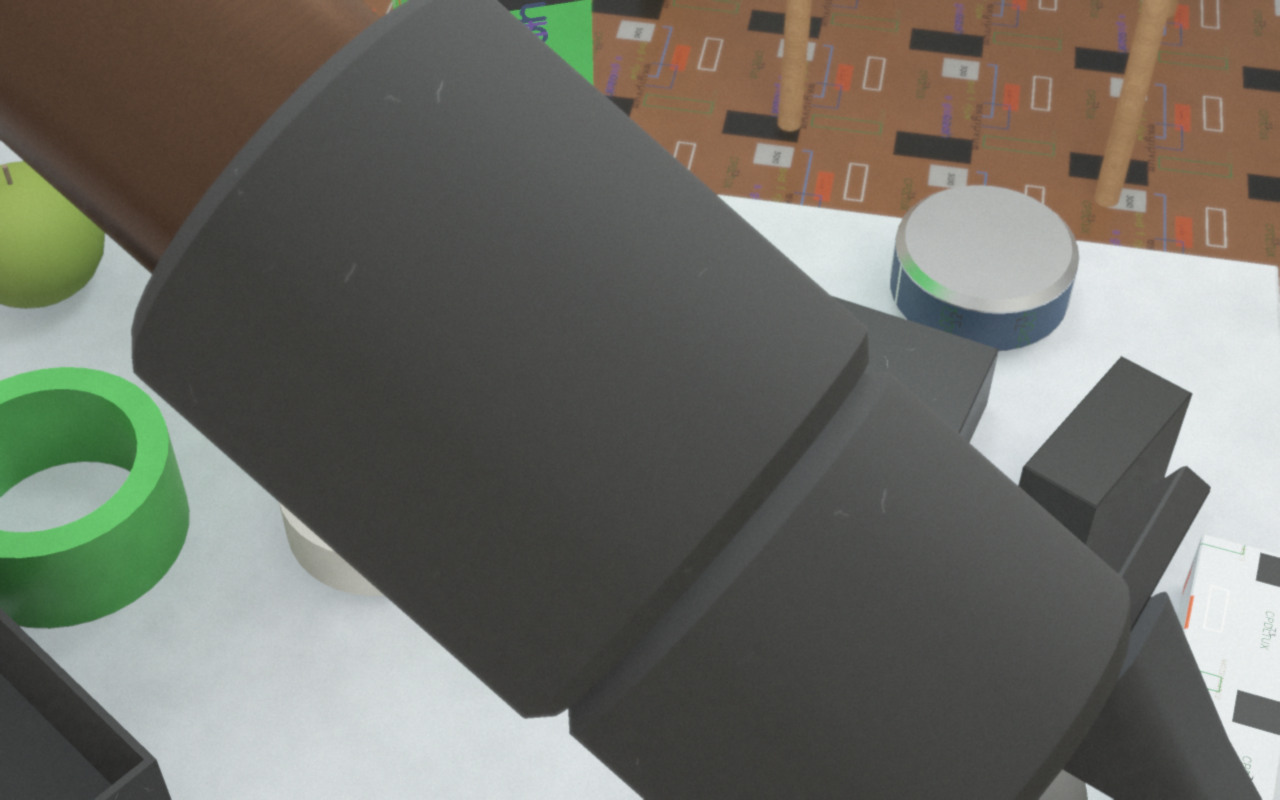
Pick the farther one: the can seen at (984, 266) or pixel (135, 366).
the can seen at (984, 266)
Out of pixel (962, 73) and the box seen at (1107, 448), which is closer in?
the box seen at (1107, 448)
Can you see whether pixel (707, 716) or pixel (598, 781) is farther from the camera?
pixel (598, 781)
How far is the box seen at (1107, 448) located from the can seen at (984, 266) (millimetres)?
about 134 millimeters
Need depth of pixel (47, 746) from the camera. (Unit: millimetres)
about 708 millimeters
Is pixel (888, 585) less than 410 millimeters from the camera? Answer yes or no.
yes
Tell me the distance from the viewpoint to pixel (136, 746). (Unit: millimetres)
about 632 millimeters
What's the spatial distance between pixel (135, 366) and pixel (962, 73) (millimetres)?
about 2098 millimeters
